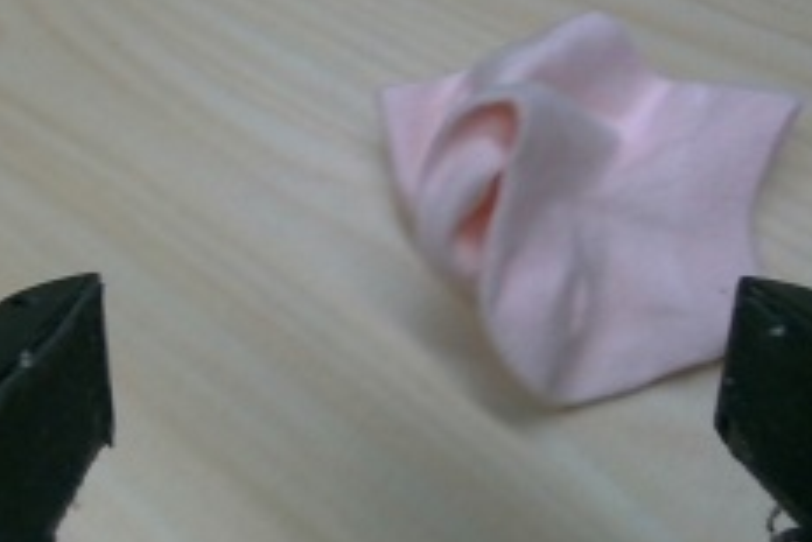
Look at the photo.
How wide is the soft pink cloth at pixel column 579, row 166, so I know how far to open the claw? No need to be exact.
Best guess: 90 millimetres.
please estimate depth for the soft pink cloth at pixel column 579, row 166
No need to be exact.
Maybe 189 millimetres.
